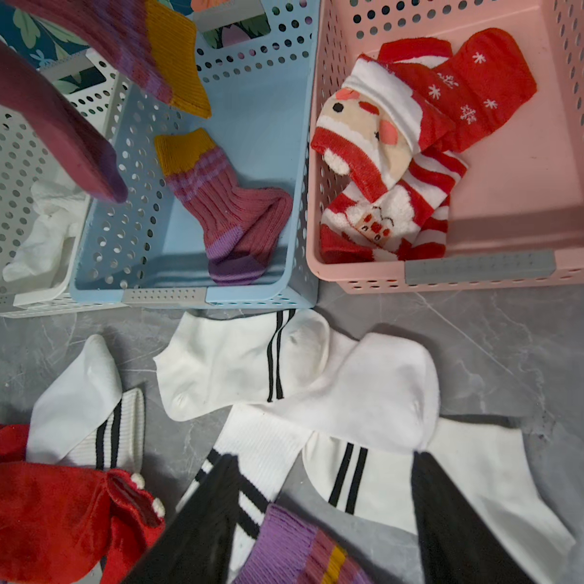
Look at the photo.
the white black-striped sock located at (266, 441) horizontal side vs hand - left
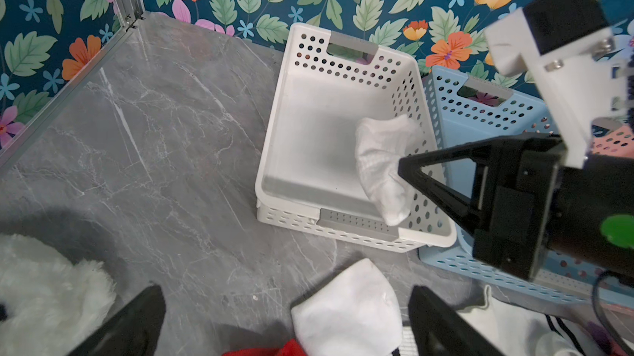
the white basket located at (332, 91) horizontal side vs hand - right
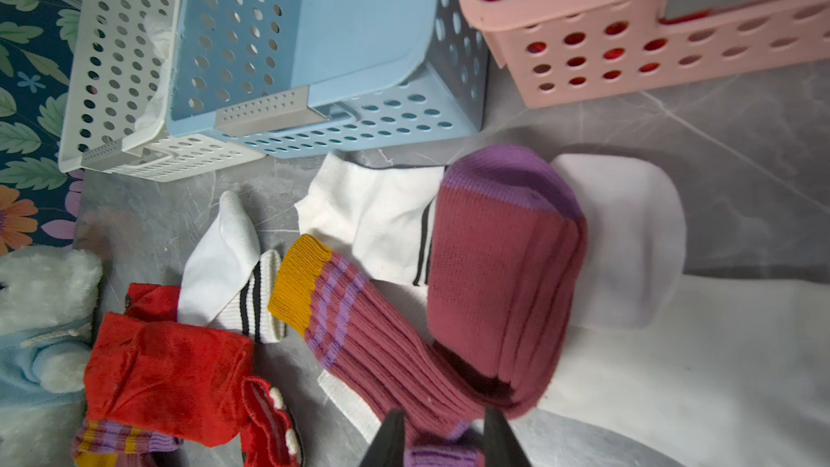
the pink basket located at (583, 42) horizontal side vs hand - right
